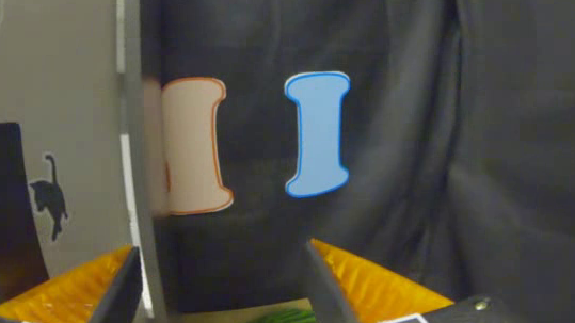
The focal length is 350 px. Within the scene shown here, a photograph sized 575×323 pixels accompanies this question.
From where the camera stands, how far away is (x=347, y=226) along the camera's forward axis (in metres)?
0.861

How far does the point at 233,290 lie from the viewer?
800 mm

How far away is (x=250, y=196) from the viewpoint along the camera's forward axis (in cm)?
74.2

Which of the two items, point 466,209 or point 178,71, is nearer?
point 178,71

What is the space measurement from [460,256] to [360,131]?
1.806 feet

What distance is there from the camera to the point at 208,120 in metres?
0.662

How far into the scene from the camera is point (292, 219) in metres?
0.798

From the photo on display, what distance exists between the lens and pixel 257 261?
2.619ft

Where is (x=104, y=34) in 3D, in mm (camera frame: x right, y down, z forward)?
(-148, -116, 230)

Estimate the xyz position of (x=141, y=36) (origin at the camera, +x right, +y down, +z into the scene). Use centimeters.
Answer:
(-13.1, -12.8, 27.0)

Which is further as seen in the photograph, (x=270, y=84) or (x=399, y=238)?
(x=399, y=238)

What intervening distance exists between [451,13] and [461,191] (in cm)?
56.5

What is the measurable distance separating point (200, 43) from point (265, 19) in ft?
0.500

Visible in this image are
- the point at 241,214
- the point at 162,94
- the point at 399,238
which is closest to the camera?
the point at 162,94

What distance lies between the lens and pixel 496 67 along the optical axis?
76.1 centimetres

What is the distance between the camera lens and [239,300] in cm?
81.7

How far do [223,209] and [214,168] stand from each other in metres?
0.107

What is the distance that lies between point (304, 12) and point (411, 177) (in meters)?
0.553

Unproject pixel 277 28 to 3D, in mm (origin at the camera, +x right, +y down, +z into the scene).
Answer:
(-12, -316, 670)

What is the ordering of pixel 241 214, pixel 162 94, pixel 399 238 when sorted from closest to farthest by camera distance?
pixel 162 94 → pixel 241 214 → pixel 399 238

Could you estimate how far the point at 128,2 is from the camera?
248mm

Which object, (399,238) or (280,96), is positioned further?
(399,238)

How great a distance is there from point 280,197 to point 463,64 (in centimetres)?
65.8
